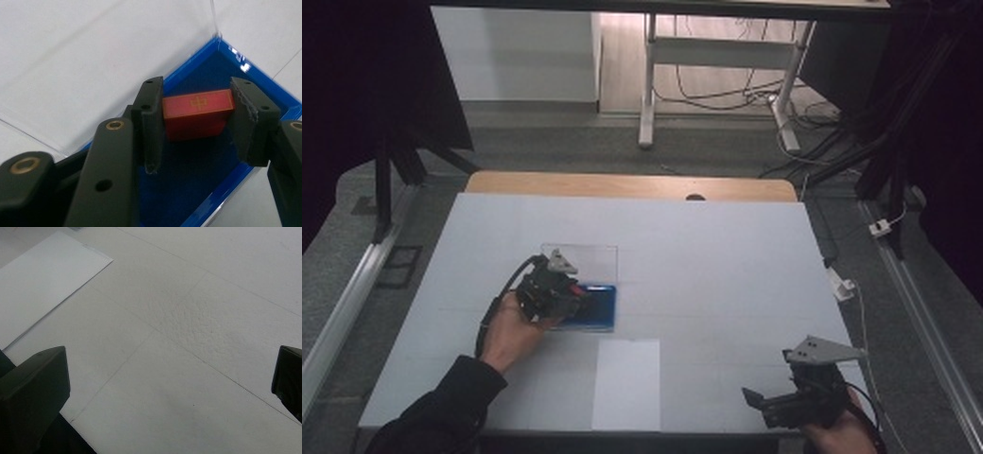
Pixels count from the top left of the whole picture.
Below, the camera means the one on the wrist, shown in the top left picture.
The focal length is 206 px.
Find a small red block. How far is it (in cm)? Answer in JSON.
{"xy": [196, 113], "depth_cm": 9.9}
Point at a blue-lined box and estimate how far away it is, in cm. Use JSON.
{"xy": [265, 85], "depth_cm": 14.2}
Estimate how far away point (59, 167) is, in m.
0.069
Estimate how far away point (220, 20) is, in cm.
18.1
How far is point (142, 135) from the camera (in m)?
0.083
